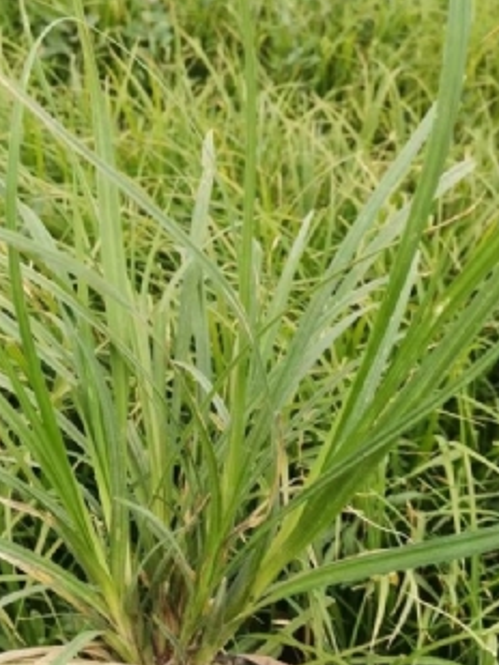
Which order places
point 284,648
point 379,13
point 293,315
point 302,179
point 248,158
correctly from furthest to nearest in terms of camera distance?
point 379,13, point 302,179, point 293,315, point 284,648, point 248,158

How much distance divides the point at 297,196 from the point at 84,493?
73 centimetres

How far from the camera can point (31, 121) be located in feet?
4.78

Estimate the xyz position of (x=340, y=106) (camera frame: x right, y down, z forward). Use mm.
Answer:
(171, -425, 1923)

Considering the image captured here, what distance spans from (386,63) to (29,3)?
2.33 feet

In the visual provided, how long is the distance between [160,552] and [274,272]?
1.94ft

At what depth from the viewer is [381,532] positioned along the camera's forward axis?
1.08 m

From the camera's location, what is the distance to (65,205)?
1.32 meters

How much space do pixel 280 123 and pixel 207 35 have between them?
15.2 inches

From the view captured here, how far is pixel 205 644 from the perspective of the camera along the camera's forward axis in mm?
775

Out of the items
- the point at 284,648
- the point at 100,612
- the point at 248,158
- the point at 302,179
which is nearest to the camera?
the point at 248,158

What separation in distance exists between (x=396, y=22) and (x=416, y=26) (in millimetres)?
43

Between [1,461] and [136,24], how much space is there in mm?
1211

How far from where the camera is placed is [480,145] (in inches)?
67.1

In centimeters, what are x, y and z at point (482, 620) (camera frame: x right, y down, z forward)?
(26, 32, 107)

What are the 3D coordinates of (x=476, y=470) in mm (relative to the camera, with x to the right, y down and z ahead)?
(281, 172, 1233)

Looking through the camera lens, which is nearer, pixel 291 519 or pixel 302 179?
pixel 291 519

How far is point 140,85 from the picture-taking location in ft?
5.82

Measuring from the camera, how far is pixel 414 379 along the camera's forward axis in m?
0.65

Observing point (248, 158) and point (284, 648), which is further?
point (284, 648)

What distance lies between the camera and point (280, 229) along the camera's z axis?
139cm

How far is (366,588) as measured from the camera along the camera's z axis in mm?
1044

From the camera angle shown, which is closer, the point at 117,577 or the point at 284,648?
the point at 117,577
